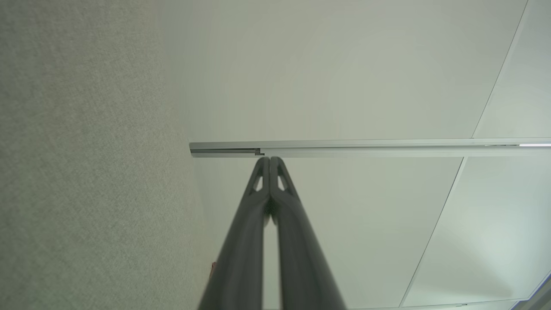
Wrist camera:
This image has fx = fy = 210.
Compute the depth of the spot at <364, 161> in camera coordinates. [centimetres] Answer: I'd say 77 centimeters.
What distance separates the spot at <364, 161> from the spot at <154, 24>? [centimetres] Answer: ~72 centimeters
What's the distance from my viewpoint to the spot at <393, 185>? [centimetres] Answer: It's about 81 centimeters away.
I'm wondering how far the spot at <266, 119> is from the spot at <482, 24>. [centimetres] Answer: Roughly 68 centimeters.
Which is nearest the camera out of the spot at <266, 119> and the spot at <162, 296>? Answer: The closer one is the spot at <162, 296>.
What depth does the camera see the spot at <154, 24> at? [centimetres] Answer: The depth is 30 centimeters.
